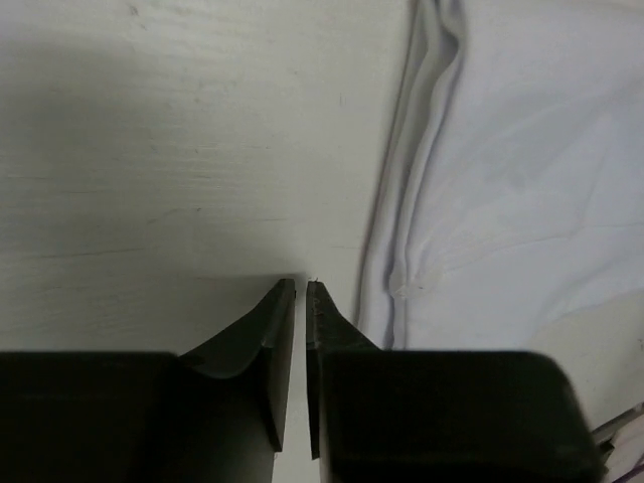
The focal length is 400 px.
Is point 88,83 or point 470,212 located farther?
point 470,212

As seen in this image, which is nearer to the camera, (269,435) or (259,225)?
(269,435)

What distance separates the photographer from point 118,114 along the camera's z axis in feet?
0.332

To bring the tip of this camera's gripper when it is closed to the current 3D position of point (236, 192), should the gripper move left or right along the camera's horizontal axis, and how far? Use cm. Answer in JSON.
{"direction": "left", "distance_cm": 1.9}

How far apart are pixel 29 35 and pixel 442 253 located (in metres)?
0.164

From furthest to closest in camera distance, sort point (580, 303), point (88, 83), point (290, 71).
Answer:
1. point (580, 303)
2. point (290, 71)
3. point (88, 83)

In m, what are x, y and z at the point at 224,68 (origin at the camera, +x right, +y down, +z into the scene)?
(-0.025, -0.049, 0.108)

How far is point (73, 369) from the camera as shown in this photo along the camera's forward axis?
0.111 ft

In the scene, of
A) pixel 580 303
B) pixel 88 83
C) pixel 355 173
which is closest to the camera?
pixel 88 83

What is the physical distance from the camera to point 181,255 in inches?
5.00

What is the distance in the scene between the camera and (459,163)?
0.534 ft

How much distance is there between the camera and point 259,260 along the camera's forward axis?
0.142m

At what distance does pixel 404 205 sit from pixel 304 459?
148mm

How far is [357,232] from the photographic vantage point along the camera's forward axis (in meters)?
0.158

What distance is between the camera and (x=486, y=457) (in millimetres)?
29

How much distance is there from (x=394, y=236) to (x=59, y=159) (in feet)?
0.394

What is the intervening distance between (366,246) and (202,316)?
2.76 inches

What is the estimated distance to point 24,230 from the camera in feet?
0.338

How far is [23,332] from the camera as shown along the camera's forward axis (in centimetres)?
11.5

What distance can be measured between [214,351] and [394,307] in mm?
119

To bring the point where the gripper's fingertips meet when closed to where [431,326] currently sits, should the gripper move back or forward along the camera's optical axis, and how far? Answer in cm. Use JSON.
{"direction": "forward", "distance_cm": 5.6}

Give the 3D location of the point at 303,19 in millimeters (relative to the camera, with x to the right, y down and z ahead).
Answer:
(-3, -64, 111)

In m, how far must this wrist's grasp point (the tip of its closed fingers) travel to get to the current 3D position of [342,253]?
0.023

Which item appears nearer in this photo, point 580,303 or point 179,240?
point 179,240

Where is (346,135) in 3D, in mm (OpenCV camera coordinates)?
(11, -38, 135)

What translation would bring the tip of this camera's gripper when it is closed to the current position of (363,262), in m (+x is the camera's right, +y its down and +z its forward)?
(0.026, -0.010, 0.018)

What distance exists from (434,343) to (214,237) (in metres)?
0.141
